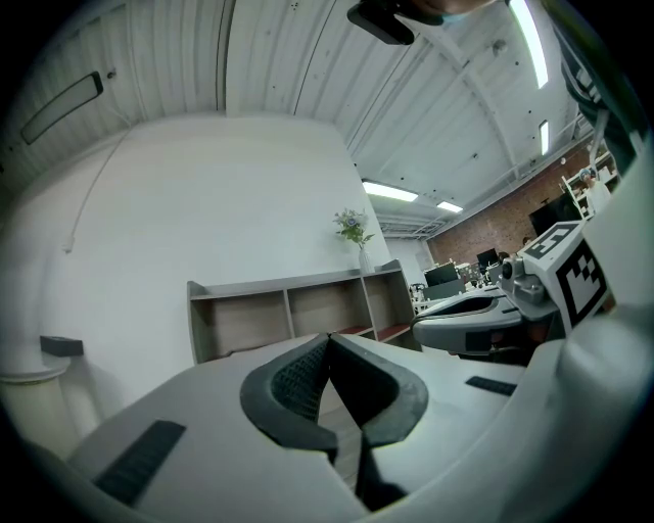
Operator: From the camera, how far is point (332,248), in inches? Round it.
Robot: ~32 in.
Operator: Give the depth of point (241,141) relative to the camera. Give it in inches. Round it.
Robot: ~35 in.
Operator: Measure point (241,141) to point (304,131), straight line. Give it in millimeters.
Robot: ~627 mm.
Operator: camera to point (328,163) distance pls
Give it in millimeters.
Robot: ~1110 mm.
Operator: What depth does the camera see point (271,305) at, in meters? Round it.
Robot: ~0.61 m.
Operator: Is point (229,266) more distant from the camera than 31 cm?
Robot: Yep.
